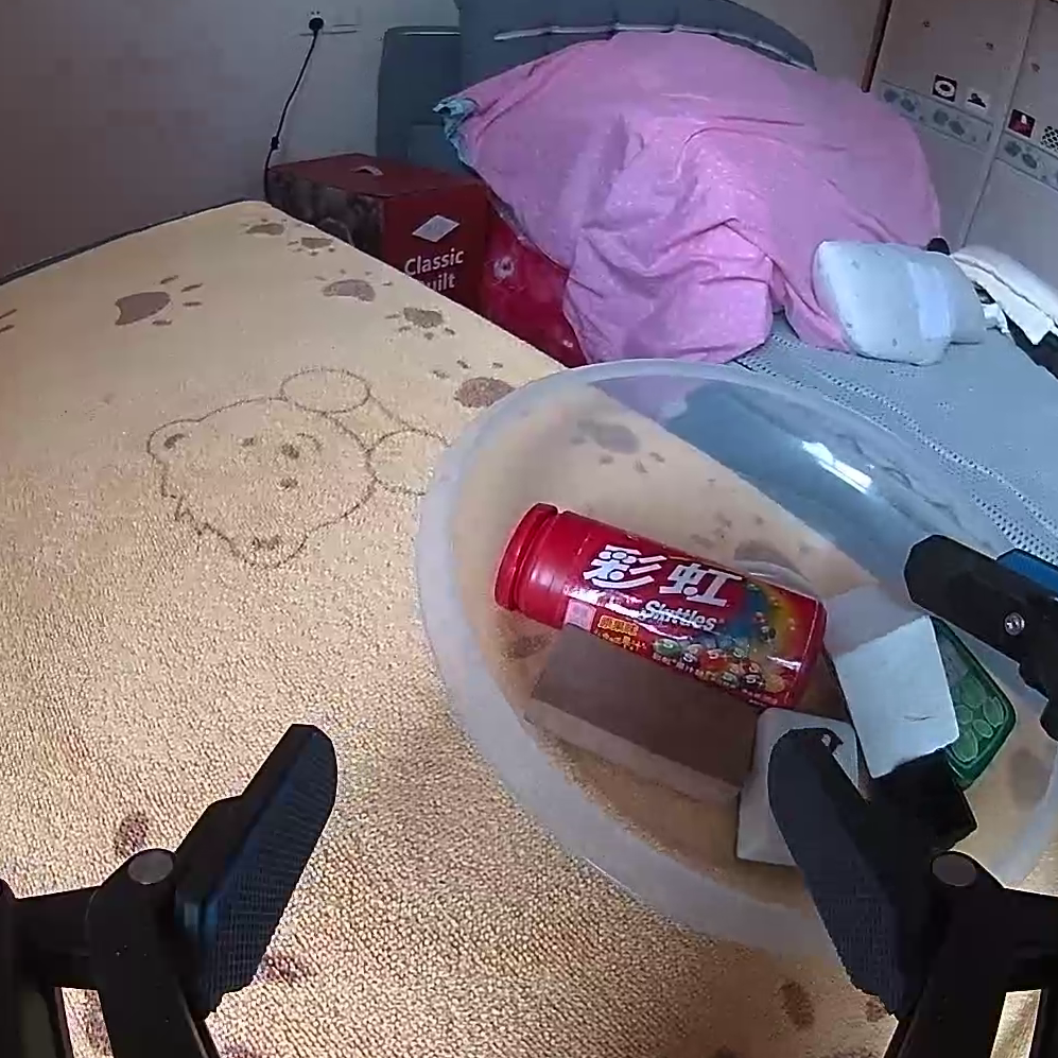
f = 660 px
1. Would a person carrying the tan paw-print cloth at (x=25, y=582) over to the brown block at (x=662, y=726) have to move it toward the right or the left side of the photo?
right
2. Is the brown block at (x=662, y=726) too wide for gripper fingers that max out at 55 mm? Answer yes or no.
no
